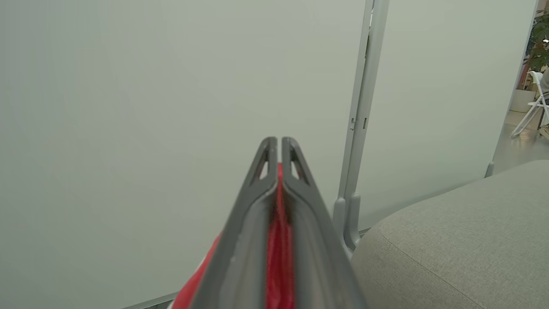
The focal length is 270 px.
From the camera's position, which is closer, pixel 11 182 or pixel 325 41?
pixel 11 182

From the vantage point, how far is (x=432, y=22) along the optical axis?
2.532 feet

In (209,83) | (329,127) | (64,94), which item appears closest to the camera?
(64,94)

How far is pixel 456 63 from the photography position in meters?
0.897

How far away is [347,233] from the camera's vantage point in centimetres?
91.1

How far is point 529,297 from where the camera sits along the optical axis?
388 millimetres

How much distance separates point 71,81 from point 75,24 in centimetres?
9.2

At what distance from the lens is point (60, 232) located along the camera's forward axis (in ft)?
1.635

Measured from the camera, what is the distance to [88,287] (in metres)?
0.563

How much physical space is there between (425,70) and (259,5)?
607 millimetres

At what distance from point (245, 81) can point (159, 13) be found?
0.209m

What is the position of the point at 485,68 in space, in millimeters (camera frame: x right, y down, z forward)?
(830, -336, 994)

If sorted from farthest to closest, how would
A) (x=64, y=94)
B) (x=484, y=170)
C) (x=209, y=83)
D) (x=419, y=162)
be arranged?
(x=484, y=170)
(x=419, y=162)
(x=209, y=83)
(x=64, y=94)

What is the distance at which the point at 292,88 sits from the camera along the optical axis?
0.631 metres

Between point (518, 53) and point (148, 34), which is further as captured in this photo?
point (518, 53)

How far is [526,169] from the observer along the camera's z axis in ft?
2.831

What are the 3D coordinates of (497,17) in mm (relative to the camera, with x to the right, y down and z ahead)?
(841, -513, 925)

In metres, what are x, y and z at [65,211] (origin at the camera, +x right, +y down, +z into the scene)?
(-0.391, 0.108, 0.489)

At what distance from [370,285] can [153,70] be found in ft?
1.920

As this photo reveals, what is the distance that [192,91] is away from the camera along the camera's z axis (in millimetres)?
521

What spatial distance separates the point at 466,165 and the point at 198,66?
123.2cm

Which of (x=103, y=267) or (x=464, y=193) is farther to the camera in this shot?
(x=464, y=193)

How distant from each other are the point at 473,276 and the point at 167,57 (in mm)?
642
